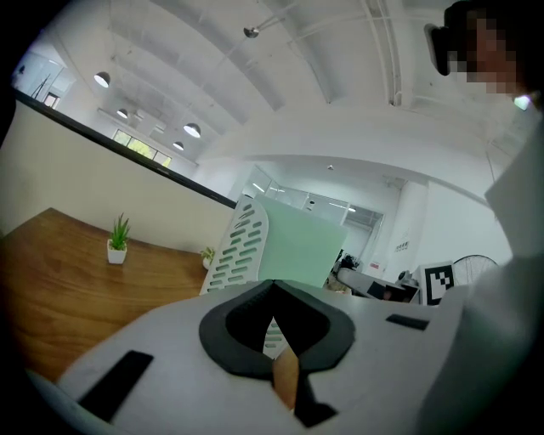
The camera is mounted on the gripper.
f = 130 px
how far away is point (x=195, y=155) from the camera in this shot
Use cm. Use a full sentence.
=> The depth of point (x=195, y=155) is 519.4 cm.
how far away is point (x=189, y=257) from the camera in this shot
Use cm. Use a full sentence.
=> The depth of point (x=189, y=257) is 45.3 cm.
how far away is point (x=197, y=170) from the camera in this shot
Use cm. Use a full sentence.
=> The depth of point (x=197, y=170) is 527.3 cm.
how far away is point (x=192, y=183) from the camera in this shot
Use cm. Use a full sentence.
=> The depth of point (x=192, y=183) is 50.1 cm.
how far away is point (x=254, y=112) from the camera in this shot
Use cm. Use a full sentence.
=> The depth of point (x=254, y=112) is 306.1 cm.
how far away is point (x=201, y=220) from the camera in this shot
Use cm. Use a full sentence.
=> The depth of point (x=201, y=220) is 53.0 cm.
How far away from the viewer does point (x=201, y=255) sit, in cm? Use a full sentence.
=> Measured from the camera, point (x=201, y=255) is 52.0 cm away.
